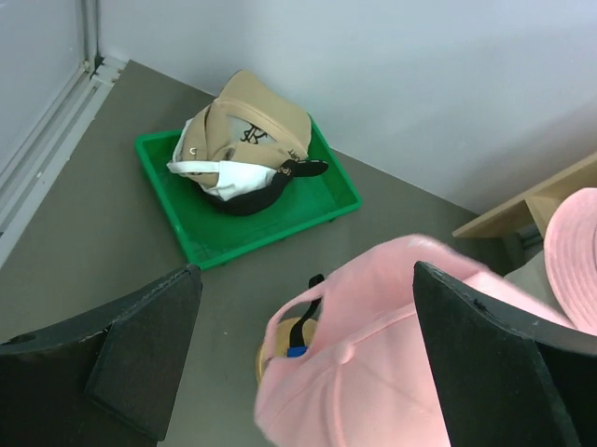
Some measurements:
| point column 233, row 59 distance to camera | 27.6 inches |
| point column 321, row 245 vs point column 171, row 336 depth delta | 24.1 inches |
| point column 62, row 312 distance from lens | 19.3 inches |
